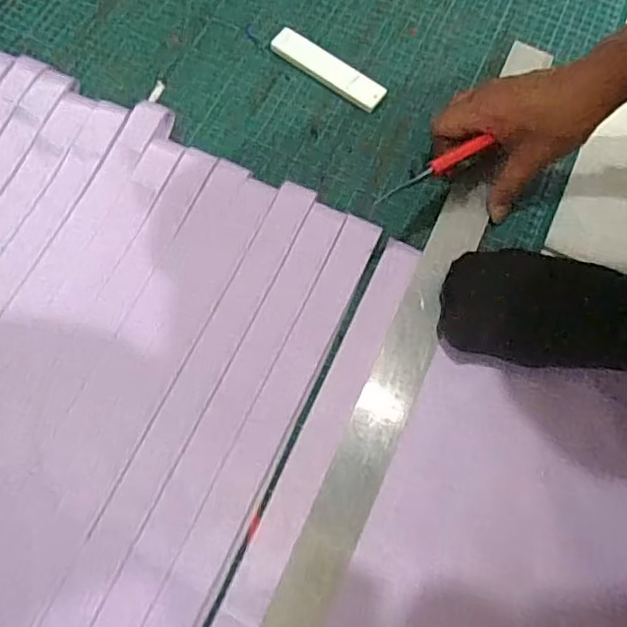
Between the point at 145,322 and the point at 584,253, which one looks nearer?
the point at 145,322

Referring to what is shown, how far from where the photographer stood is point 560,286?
47.3 centimetres

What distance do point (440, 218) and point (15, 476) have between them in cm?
38.0

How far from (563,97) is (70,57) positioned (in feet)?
1.408

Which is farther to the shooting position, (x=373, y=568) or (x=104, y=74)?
(x=104, y=74)

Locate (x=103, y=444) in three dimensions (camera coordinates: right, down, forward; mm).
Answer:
(-154, 93, 431)

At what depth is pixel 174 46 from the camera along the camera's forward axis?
524 millimetres

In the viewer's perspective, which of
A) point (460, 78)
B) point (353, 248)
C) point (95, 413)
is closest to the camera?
point (95, 413)

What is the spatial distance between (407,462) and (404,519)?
0.039m

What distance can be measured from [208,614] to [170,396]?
0.145 m

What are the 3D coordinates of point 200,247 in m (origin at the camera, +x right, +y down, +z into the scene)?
(-0.092, -0.054, 0.462)

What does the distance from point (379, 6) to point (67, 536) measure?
1.746 feet

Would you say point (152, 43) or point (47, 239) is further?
point (152, 43)

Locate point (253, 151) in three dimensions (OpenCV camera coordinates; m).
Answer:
(-0.054, -0.145, 0.501)

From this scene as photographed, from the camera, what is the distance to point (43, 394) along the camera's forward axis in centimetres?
43.0

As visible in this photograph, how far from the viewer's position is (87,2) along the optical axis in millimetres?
530

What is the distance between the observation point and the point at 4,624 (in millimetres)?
398

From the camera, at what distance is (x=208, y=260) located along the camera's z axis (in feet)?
1.514

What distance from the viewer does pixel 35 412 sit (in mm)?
427

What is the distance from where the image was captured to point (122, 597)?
0.408 metres

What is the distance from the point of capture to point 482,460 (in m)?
0.467

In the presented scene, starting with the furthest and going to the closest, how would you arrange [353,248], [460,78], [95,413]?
[460,78], [353,248], [95,413]

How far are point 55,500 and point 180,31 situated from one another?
16.63 inches
